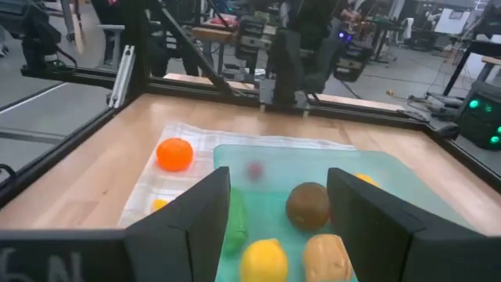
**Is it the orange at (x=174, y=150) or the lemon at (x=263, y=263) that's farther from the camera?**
The orange

